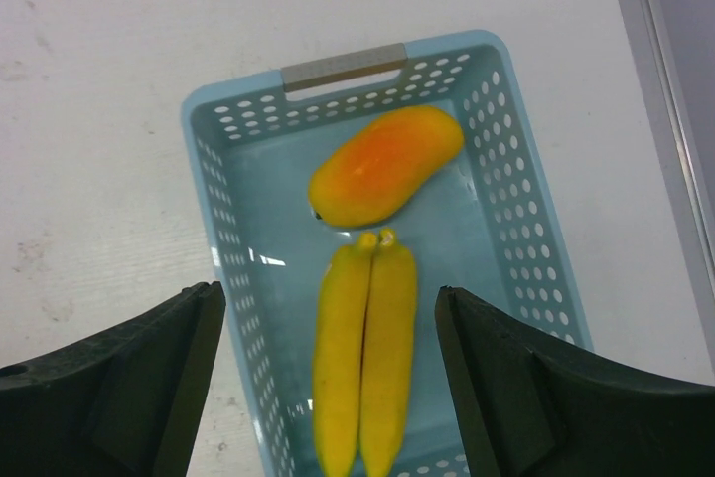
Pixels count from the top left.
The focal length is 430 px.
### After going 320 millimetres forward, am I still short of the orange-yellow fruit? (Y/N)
N

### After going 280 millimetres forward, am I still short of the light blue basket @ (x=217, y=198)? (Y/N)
N

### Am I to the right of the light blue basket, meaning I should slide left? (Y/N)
Y

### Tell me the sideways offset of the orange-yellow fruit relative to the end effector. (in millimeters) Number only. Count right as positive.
37

